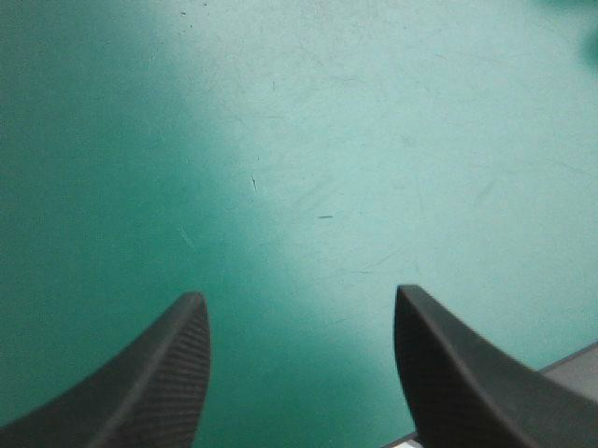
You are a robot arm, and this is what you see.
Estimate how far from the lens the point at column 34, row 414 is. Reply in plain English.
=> Roughly 6.9 cm from the viewpoint.
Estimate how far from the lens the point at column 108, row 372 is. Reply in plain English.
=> Roughly 8.1 cm from the viewpoint.
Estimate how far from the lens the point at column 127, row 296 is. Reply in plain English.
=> Roughly 27.4 cm from the viewpoint.
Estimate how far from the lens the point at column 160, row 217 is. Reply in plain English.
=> Roughly 28.7 cm from the viewpoint.
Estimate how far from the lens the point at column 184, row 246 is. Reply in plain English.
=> Roughly 28.1 cm from the viewpoint.
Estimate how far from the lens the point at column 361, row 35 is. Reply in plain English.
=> Roughly 31.5 cm from the viewpoint.
